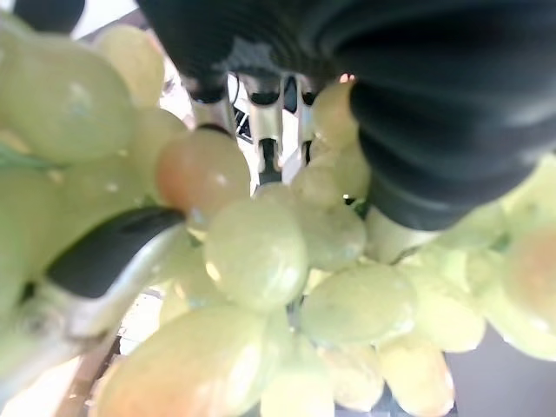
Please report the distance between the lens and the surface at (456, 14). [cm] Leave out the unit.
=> 3.7
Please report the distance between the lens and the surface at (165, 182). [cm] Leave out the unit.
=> 8.2
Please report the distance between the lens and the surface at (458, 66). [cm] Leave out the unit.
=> 4.1
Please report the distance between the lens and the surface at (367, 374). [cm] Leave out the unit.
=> 9.9
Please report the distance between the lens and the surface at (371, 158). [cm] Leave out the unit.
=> 6.7
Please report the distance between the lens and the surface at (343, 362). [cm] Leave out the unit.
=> 9.7
